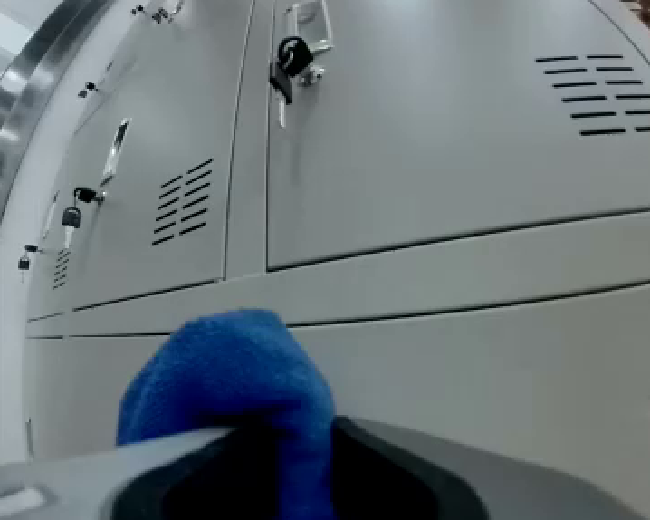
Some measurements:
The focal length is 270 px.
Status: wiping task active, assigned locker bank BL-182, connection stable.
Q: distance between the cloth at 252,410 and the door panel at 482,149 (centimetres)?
14.9
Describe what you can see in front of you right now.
My gripper is holding a blue cloth in front of a row of pale grey lockers with vent slots, handles and keys hanging from their locks.
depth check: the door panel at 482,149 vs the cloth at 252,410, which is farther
door panel
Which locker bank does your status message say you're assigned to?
BL-182
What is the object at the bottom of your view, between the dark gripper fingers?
It is a bunched-up blue cloth.
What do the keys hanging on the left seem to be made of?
Metal with black plastic heads
